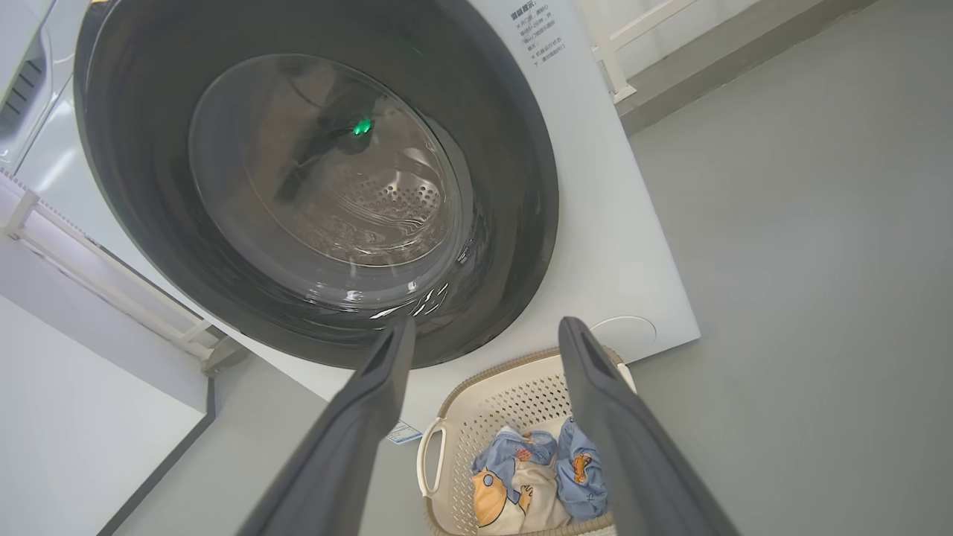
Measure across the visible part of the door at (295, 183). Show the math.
Physical size ~ 45.6 cm
Endpoints: (99, 183), (556, 183)
Apparent size = 556 - 99 = 457 px
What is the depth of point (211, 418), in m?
1.49
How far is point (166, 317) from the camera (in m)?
1.67
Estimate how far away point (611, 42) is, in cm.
105.4
